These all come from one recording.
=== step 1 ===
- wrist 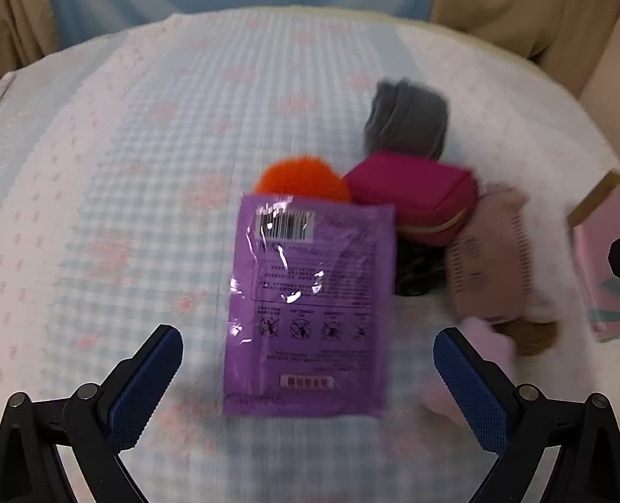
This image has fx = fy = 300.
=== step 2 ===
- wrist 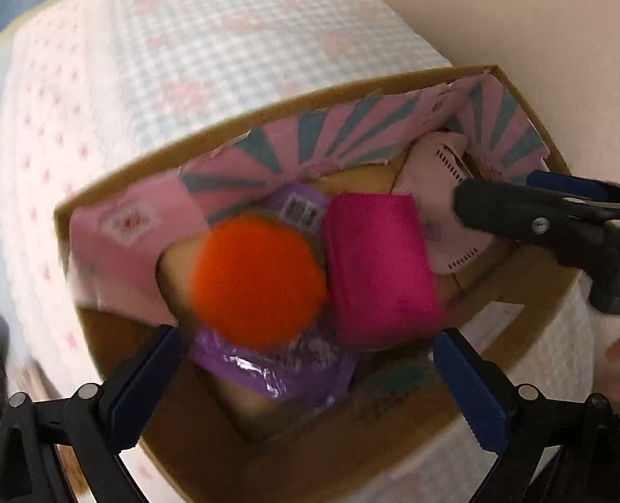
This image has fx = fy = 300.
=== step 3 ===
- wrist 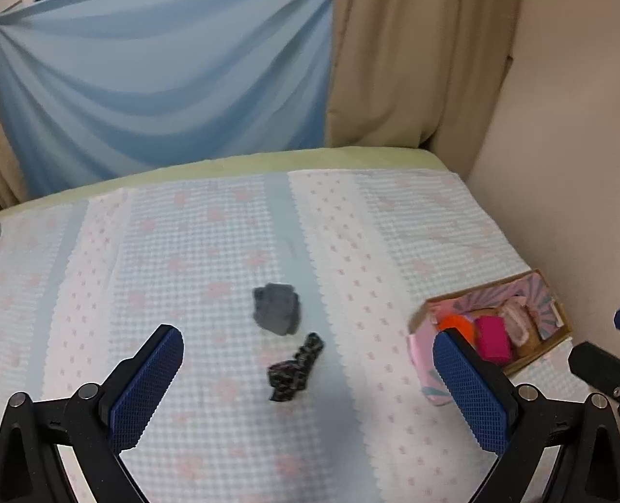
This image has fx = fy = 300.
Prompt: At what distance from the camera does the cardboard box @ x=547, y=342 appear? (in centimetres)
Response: 46 centimeters

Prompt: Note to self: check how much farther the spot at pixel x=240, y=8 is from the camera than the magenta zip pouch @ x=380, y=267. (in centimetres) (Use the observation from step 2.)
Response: 8 centimeters

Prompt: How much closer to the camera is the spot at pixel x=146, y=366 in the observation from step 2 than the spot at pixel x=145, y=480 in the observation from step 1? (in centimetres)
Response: 5 centimeters

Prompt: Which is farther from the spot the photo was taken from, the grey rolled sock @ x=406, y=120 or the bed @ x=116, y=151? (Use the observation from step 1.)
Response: the bed

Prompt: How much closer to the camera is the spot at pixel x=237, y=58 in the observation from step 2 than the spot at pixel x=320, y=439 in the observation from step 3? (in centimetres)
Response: 16 centimeters

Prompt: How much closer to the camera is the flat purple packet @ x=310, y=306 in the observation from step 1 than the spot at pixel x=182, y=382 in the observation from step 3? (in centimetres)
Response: 25 centimeters

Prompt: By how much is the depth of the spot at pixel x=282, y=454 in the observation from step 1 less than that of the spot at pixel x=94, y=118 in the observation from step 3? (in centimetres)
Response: 58 centimeters

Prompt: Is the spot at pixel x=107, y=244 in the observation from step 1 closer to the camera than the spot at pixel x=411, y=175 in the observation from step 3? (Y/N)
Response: Y

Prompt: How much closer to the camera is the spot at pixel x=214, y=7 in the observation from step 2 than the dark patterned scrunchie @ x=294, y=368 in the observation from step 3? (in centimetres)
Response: 19 centimeters

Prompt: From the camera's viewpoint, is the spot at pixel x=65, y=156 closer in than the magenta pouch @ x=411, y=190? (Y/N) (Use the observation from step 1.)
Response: N

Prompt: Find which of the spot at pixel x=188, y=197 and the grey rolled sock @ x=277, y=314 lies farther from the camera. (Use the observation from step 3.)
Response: the spot at pixel x=188, y=197

